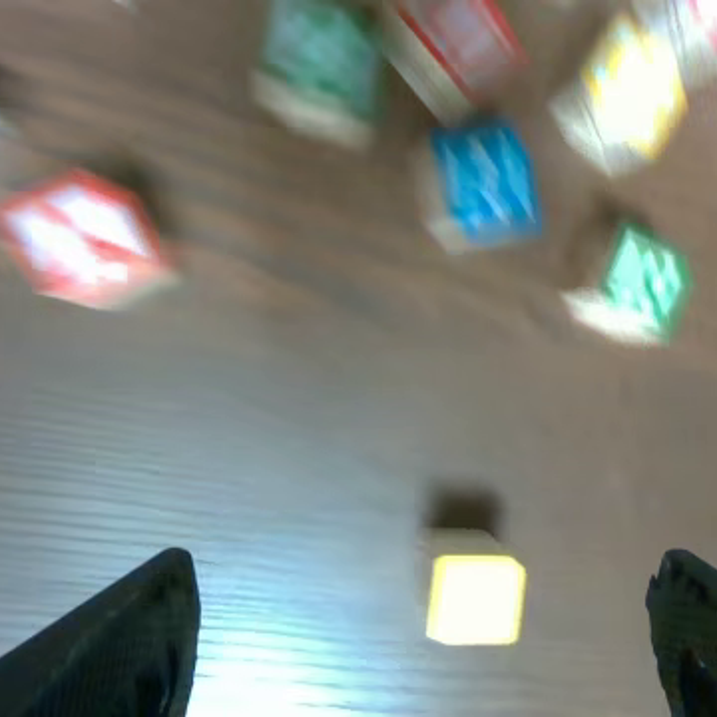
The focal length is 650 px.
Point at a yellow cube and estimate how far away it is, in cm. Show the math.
Position in the image: (478, 580)
Opposite edges: (431, 599), (522, 599)
Apparent span = 522 - 431 = 91 px
True span ≈ 3.3 cm
Depth = focal length × true span / apparent span = 650 × 3.3 / 91 = 23.6 cm
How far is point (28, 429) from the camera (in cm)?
21.7
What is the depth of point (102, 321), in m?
0.221
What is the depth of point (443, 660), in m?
0.256
